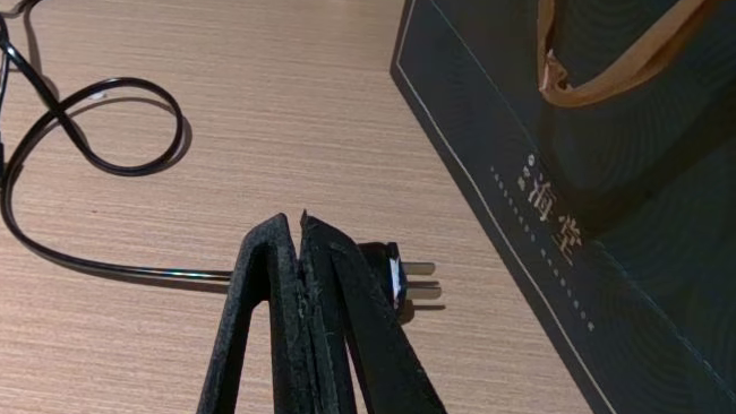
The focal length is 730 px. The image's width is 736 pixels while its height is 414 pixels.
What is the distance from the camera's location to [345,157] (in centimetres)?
37.9

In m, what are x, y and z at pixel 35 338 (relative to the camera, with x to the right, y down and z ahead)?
(-0.128, 0.051, 0.264)

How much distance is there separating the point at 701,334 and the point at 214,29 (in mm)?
325

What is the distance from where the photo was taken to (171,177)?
34.6 centimetres

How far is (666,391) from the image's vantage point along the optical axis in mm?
250

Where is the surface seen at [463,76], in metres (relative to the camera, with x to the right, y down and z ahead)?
(0.041, -0.059, 0.356)

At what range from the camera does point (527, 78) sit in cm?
30.7

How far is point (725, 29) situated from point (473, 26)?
0.139 meters

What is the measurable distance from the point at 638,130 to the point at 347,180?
14.9 cm

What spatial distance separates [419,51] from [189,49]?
0.136 meters

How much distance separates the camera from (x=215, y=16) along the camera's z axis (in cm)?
46.2

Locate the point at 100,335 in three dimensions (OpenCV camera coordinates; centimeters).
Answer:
(-10.5, 5.0, 27.2)

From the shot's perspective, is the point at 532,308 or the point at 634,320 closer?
the point at 634,320

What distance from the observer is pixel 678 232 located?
0.238 metres

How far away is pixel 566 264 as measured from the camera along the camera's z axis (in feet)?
0.970

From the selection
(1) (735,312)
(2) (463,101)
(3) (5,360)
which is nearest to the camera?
(1) (735,312)

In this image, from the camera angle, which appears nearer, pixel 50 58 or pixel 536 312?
pixel 536 312

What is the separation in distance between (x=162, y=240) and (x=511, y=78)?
0.527ft

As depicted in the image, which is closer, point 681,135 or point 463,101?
point 681,135

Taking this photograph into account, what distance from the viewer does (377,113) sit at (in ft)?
1.342

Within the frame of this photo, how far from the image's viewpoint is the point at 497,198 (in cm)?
34.0

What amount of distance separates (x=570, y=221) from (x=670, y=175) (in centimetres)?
5.7

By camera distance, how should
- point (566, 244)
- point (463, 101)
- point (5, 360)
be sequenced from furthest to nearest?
1. point (463, 101)
2. point (566, 244)
3. point (5, 360)
